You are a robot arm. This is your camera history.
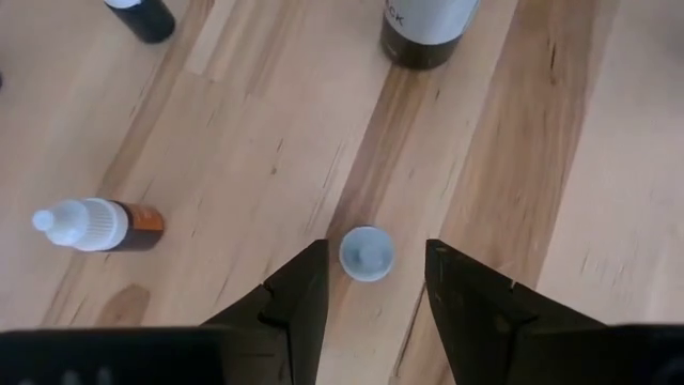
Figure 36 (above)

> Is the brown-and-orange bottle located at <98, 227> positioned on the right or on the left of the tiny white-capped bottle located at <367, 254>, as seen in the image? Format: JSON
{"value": "left"}
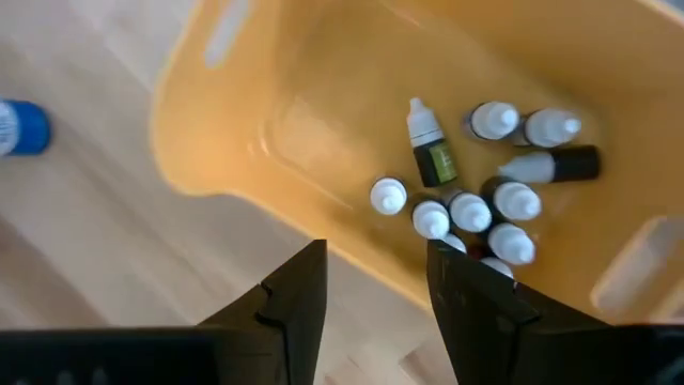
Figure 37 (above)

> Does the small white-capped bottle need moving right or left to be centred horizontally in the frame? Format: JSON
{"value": "left"}
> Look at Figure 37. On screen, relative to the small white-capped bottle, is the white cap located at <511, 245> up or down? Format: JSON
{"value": "down"}
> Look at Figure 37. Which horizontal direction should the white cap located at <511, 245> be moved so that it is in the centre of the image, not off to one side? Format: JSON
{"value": "left"}
